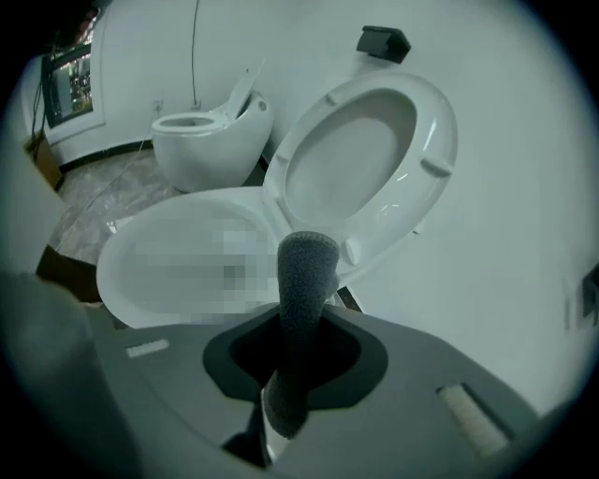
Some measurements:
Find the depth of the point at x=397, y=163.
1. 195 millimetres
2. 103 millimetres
1
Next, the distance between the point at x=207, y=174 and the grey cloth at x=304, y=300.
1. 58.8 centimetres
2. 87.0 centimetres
2
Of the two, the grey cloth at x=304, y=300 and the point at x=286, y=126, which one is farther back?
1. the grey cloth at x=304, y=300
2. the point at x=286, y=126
2
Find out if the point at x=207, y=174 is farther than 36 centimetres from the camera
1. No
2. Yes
2
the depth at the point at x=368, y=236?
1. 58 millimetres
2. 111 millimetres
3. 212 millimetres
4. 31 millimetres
3
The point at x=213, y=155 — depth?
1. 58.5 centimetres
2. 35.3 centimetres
1
